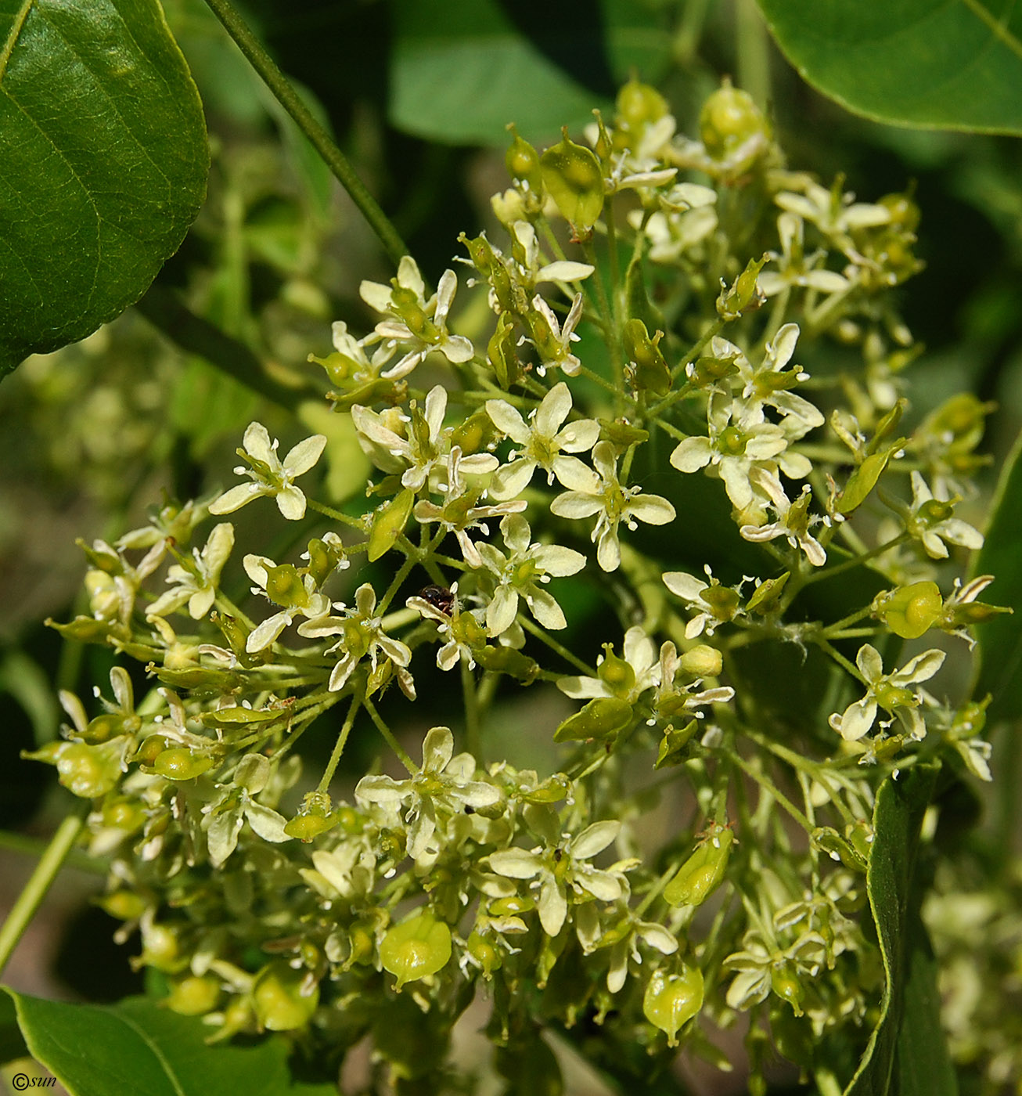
### Camera distance of the greenish-white flower at (430,791), in m? No need to be exact.
0.16 m

### What's the depth of the yellow-green fruit capsule at (574,182) in this frame, in m? No need to be exact.
0.16 m

### Distance of point (508,648) from the lens, in m? No need to be exact.
0.16 m

### What's the 3D distance the greenish-white flower at (430,791) to the yellow-green fruit capsule at (574,182), in m? No need to be exact.
0.06 m

